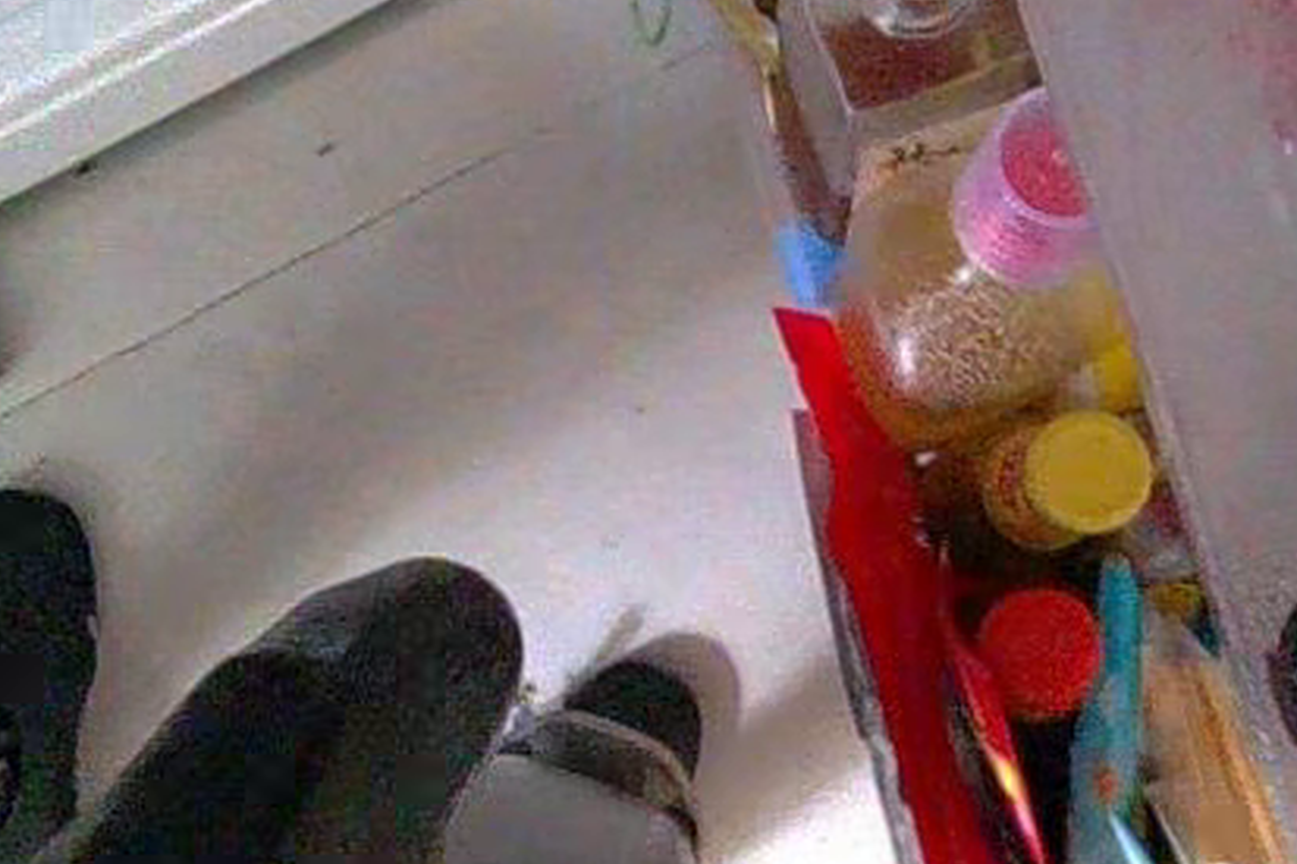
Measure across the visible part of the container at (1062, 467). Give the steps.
Actual size ≈ 3.2 cm
Edge pixels: (1048, 422), (1084, 536)
Size in the image = sqrt((1084 - 1048)^2 + (536 - 422)^2) = 120 px
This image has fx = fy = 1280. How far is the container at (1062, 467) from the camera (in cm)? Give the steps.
Depth = focal length * actual size / size in the image = 1280 * 3.2 / 120 = 34.1 cm
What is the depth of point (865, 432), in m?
0.388
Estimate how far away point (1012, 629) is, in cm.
35.8
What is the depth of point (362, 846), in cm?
7.3
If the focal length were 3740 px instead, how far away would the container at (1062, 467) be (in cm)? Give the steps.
Depth = focal length * actual size / size in the image = 3740 * 3.2 / 120 = 99.7 cm
